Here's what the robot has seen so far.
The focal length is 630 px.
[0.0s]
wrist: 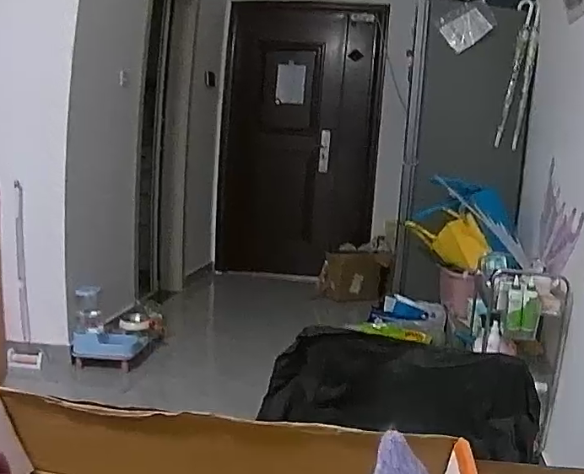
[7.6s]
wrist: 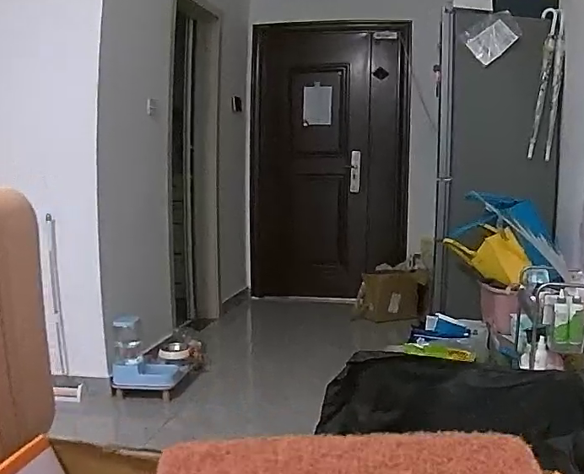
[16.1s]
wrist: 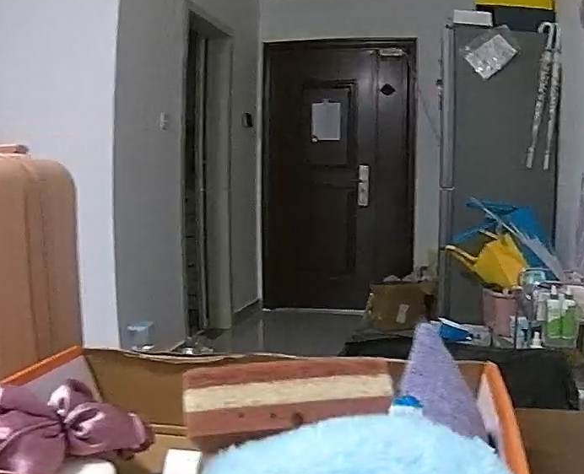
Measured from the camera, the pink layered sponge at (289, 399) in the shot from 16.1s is 28 cm away.
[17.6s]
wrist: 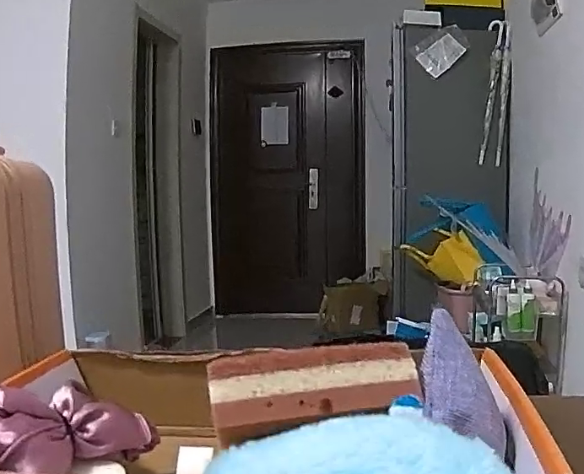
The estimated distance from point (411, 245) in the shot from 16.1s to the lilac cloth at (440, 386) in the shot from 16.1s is 451 cm.
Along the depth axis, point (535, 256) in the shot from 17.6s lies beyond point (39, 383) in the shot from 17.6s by 191 cm.
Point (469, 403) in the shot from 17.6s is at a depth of 28 cm.
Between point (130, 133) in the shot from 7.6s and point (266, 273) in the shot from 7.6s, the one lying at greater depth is point (266, 273) in the shot from 7.6s.
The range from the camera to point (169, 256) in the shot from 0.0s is 393 cm.
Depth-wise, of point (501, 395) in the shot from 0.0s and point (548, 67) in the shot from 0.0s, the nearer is point (501, 395) in the shot from 0.0s.
